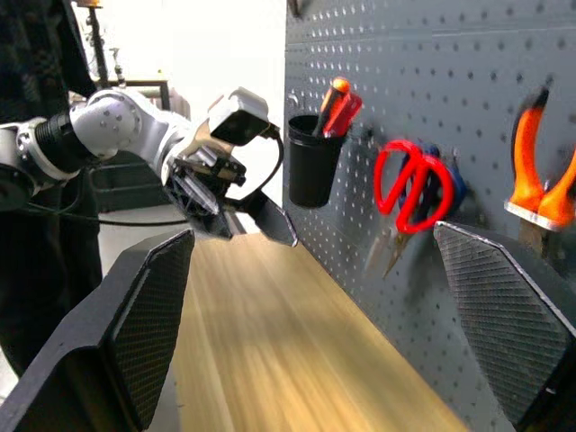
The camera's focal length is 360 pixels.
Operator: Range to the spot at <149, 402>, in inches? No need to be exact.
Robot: 3 in.
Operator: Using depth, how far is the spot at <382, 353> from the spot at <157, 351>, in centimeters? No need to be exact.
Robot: 46 cm.
